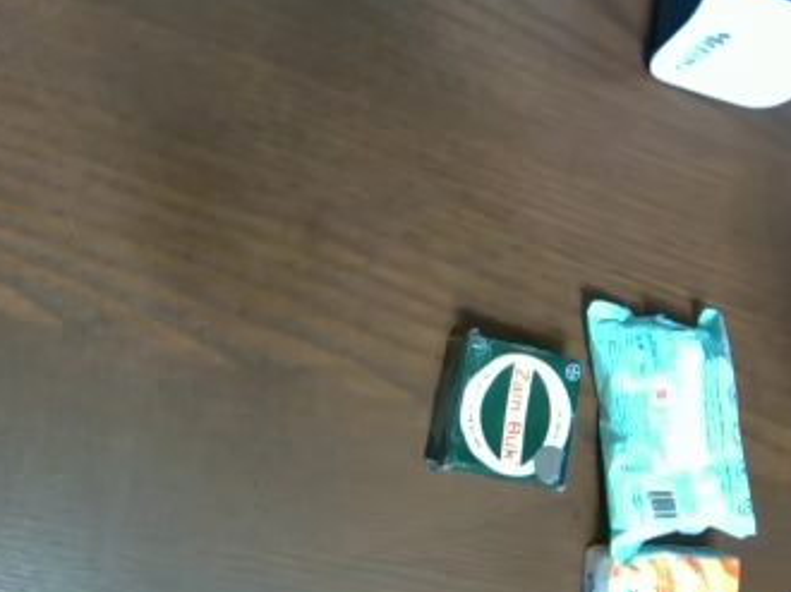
Counting the dark green packet seen at (x=509, y=384) and the small blue-green packet seen at (x=669, y=427), how many lie further left in the image than the small blue-green packet seen at (x=669, y=427): none or one?
Answer: One
Suppose this photo were printed on window glass so it reads correctly from indoors. Seen from indoors, is the dark green packet seen at (x=509, y=384) to the left or right of the small blue-green packet seen at (x=669, y=427)?
Answer: Left
